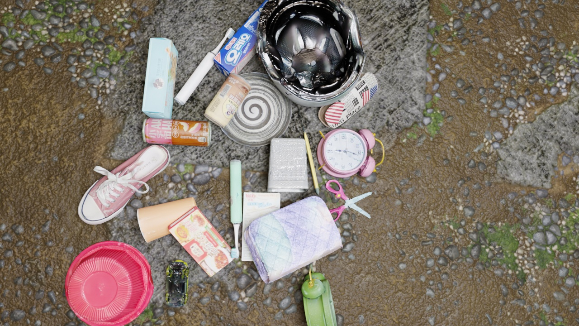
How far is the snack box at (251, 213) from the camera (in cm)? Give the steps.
Opposite edges: (254, 192), (251, 261)
Actual size ≈ 15.8 cm
Size in pixels = √((254 - 251)² + (261 - 192)²) = 69 px
Focal length ≈ 420 px
Depth = focal length · actual size / size in pixels = 420 · 15.8 / 69 = 96.2 cm
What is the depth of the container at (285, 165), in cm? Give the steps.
Opposite edges: (288, 138), (288, 192)
Actual size ≈ 12.3 cm
Size in pixels = 192 - 138 = 54 px
Depth = focal length · actual size / size in pixels = 420 · 12.3 / 54 = 95.7 cm
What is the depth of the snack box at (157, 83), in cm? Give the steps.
Opposite edges: (165, 37), (155, 118)
Actual size ≈ 18.6 cm
Size in pixels = √((165 - 155)² + (118 - 37)²) = 82 px
Depth = focal length · actual size / size in pixels = 420 · 18.6 / 82 = 95.3 cm
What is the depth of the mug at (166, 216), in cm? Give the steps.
Opposite edges: (137, 218), (196, 206)
Actual size ≈ 13.5 cm
Size in pixels = √((196 - 137)² + (218 - 206)²) = 60 px
Depth = focal length · actual size / size in pixels = 420 · 13.5 / 60 = 94.5 cm
